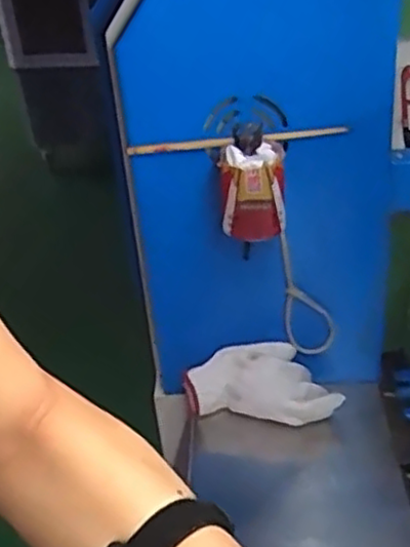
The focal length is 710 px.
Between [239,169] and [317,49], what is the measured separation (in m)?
0.174

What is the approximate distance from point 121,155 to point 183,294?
193 millimetres

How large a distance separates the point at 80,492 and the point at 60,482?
0.012 meters

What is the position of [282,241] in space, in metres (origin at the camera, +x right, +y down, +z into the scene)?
(0.085, -0.035, 0.770)

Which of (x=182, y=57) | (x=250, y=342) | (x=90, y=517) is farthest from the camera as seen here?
(x=250, y=342)

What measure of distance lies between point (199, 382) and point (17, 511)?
483 millimetres

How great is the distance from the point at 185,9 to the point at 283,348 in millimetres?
409

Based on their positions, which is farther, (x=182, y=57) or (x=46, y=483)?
(x=182, y=57)

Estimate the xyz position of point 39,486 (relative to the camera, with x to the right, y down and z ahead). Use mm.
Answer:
(-86, 111, 378)

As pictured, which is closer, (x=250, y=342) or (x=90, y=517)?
(x=90, y=517)

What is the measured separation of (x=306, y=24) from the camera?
0.730 meters

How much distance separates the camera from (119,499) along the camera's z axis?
0.364 meters

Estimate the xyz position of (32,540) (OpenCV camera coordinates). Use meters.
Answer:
(-0.091, 0.141, 0.385)

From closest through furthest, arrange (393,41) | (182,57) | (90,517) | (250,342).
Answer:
(90,517)
(393,41)
(182,57)
(250,342)

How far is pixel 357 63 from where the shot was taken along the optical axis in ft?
2.392

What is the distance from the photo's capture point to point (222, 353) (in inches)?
33.78

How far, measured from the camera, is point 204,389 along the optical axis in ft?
2.812

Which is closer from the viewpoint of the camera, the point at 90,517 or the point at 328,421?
the point at 90,517

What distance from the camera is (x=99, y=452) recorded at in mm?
382

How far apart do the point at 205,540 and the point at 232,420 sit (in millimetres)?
519

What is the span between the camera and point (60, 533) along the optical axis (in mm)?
370

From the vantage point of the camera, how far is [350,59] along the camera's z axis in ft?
2.405

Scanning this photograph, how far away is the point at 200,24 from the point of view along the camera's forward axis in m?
0.764
